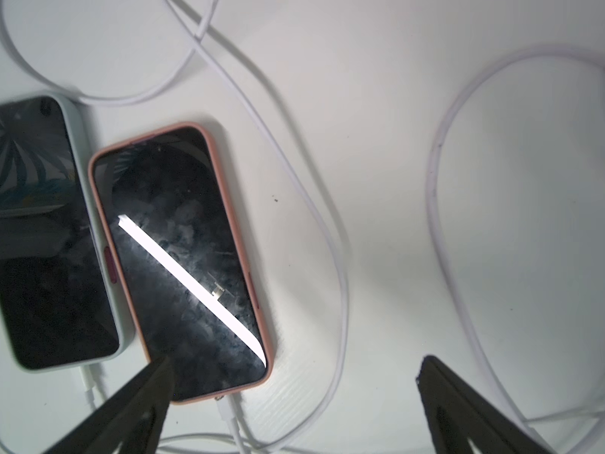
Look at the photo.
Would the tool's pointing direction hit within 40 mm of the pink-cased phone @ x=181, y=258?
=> nope
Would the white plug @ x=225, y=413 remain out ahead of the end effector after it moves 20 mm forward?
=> yep
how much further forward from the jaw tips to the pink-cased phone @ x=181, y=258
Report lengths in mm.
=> around 64 mm
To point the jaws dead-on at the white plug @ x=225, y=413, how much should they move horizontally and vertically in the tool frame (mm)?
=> 44 mm to the left / 83 mm down
